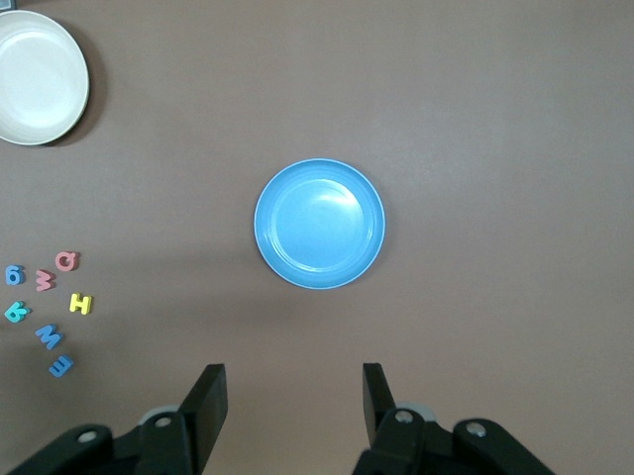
[request] Is the blue plate at column 320, row 215 right of the gripper or left of it?
A: left
B: right
[reply] B
[request] How far back from the lens is the blue plate at column 320, row 215?
A: 59.3 centimetres
B: 38.4 centimetres
[reply] A
